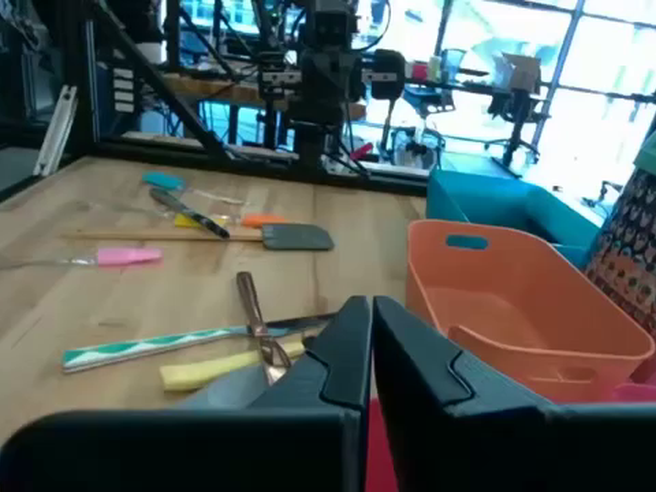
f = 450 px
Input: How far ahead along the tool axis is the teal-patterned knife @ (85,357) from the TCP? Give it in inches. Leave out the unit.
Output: 6.5
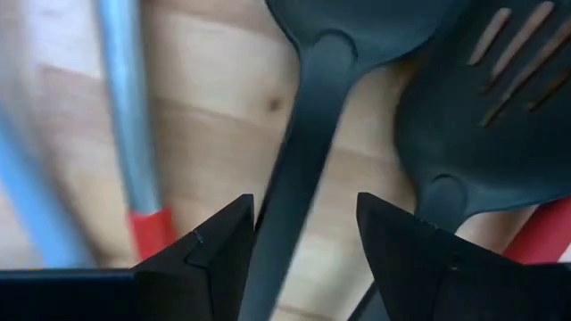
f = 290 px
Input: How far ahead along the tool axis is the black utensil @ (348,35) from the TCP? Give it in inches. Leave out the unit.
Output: 0.2
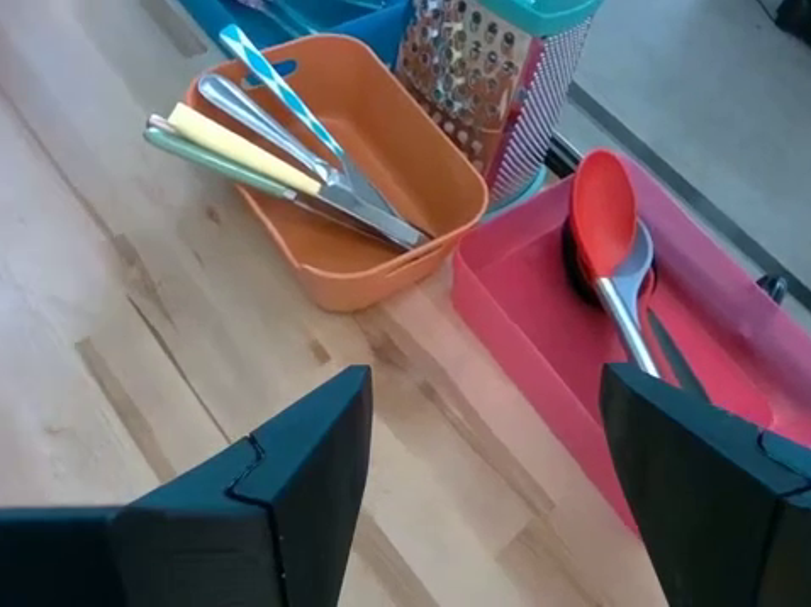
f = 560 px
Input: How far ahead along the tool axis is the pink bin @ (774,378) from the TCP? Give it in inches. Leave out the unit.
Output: 11.4
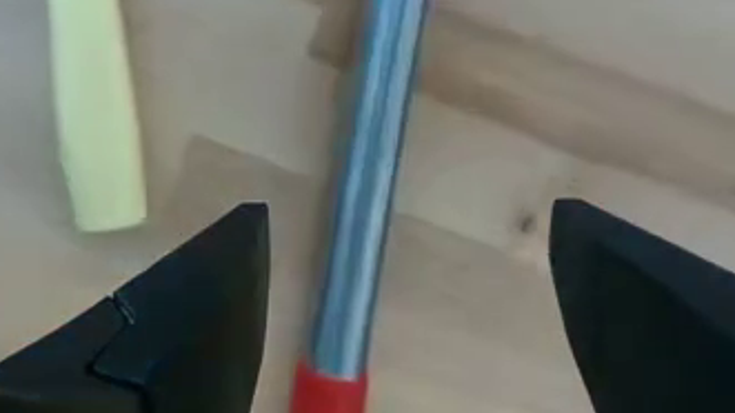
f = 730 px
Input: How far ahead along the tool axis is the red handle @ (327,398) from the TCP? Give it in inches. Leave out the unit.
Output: 2.3
